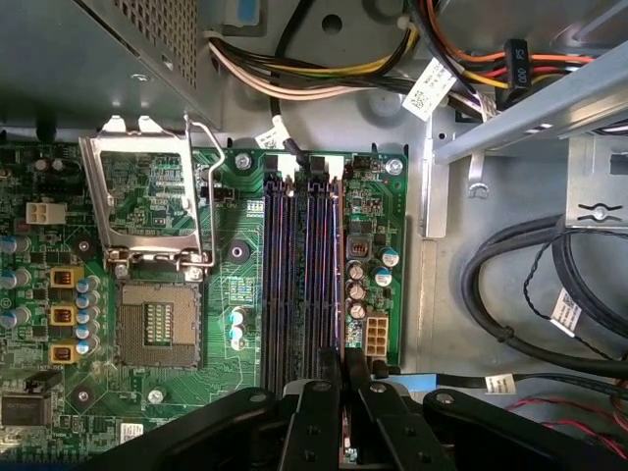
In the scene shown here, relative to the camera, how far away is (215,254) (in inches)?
7.33

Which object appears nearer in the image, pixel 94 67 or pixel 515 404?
pixel 94 67

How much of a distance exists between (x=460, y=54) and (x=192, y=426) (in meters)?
0.160

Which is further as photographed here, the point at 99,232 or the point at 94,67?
the point at 99,232

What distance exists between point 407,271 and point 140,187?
0.139 metres

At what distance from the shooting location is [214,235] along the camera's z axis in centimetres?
18.3

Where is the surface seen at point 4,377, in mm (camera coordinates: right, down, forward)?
(-155, 69, 192)

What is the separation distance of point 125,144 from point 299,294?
0.331 ft

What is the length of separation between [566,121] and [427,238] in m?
0.087

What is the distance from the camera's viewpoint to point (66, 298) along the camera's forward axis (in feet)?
0.612

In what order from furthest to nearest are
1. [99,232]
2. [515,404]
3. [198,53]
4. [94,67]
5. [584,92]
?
[515,404] → [99,232] → [198,53] → [94,67] → [584,92]

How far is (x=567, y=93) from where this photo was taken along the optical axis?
8.6cm

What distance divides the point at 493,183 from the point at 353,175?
7.5 centimetres

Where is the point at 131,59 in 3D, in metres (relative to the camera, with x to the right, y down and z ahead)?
(-0.050, -0.049, 0.105)

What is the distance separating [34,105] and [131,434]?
15.8cm

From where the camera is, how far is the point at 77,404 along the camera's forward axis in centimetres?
19.3

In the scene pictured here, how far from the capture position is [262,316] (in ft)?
0.605

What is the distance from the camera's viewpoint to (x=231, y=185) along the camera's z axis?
0.187 meters

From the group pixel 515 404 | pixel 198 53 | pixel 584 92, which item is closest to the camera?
pixel 584 92

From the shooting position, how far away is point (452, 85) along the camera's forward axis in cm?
15.8

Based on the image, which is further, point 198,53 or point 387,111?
point 387,111

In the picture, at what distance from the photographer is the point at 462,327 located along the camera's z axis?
20.6cm

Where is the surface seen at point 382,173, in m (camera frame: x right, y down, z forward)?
(0.033, -0.032, 0.187)
